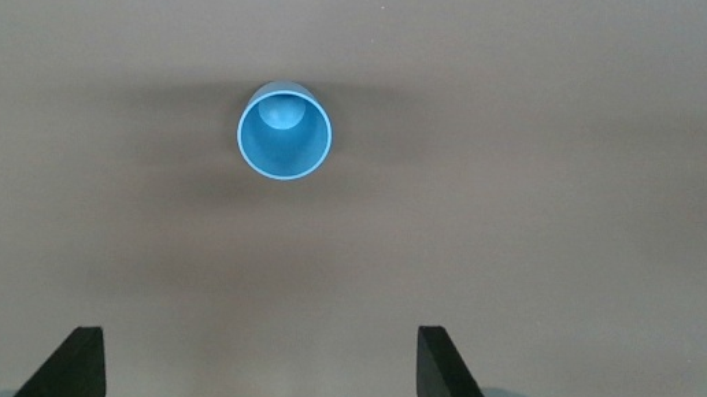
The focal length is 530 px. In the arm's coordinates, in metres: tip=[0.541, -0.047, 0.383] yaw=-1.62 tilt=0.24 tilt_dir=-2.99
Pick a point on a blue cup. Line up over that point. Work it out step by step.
Blue cup: pixel (284, 130)
Spot straight below the gripper: (266, 74)
Error right in the image ≈ 0.017 m
Error up in the image ≈ -0.058 m
Image right, in the arm's axes = (cos(yaw), sin(yaw)) = (cos(-1.62), sin(-1.62)) = (-0.049, -0.999)
Image up, in the arm's axes = (-sin(yaw), cos(yaw)) = (0.999, -0.049)
Move = error right * image right + error up * image up = 0.017 * (-0.049, -0.999) + (-0.058) * (0.999, -0.049) = (-0.059, -0.014) m
New position = tip + move = (0.541, -0.047) + (-0.059, -0.014) = (0.482, -0.061) m
Length of the move = sqrt((-0.059)^2 + (-0.014)^2) = 0.061 m
Lined up to begin with (within 0.02 m)? 0.061 >= 0.02, so no
